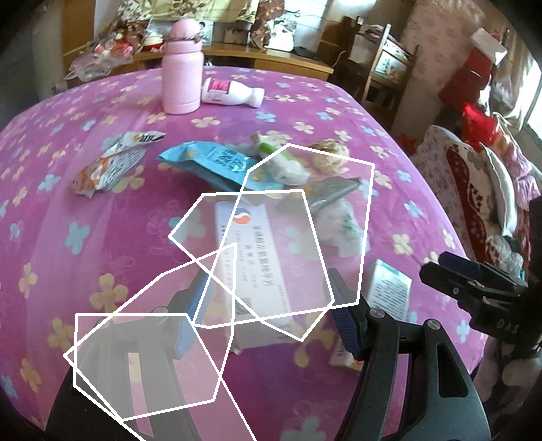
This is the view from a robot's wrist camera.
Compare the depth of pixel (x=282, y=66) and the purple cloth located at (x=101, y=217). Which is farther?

pixel (x=282, y=66)

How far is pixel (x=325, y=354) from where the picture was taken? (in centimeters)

14.4cm

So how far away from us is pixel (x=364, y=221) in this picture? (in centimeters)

23.9cm

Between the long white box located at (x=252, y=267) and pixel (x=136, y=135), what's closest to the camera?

the long white box located at (x=252, y=267)

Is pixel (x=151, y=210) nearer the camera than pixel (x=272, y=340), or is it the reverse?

pixel (x=272, y=340)

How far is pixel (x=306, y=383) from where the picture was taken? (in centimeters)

12.7cm

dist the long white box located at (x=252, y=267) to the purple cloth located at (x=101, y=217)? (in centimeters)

16.9cm

